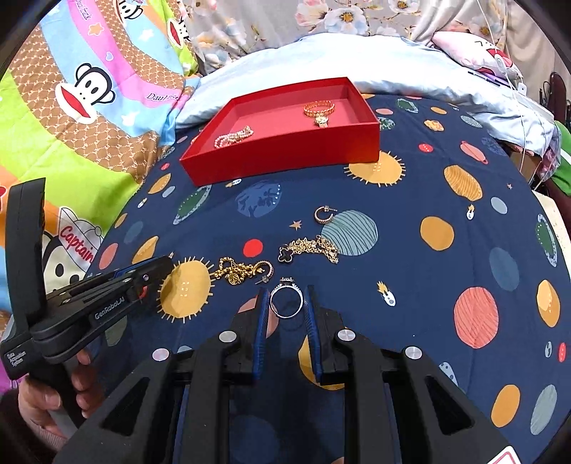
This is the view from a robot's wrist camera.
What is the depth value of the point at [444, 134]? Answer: 243 millimeters
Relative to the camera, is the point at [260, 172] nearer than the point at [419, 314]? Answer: no
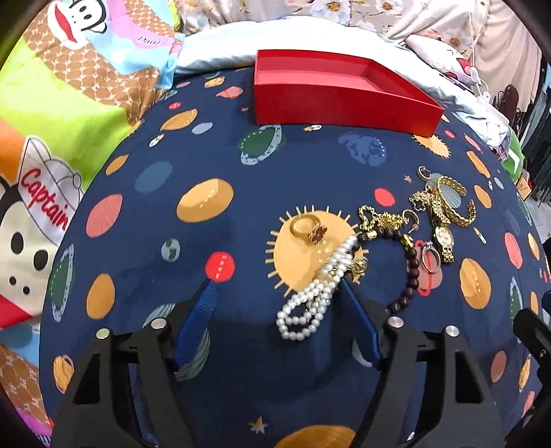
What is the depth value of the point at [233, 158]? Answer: 185 millimeters
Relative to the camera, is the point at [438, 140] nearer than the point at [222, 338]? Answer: no
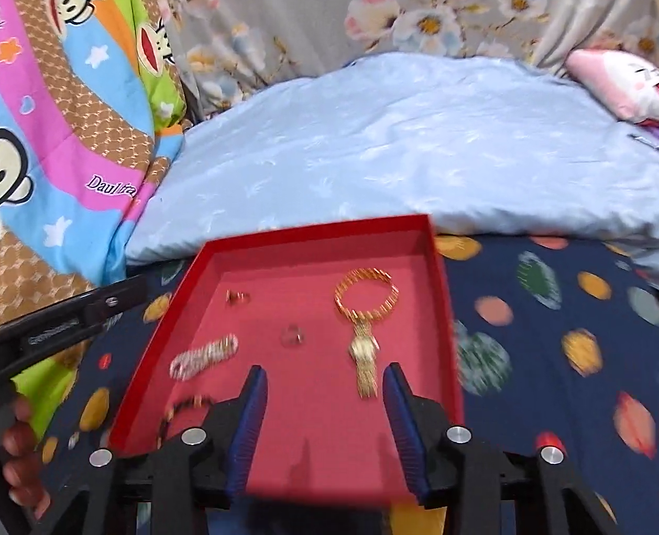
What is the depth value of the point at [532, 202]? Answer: 305 millimeters
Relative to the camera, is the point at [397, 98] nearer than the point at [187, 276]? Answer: no
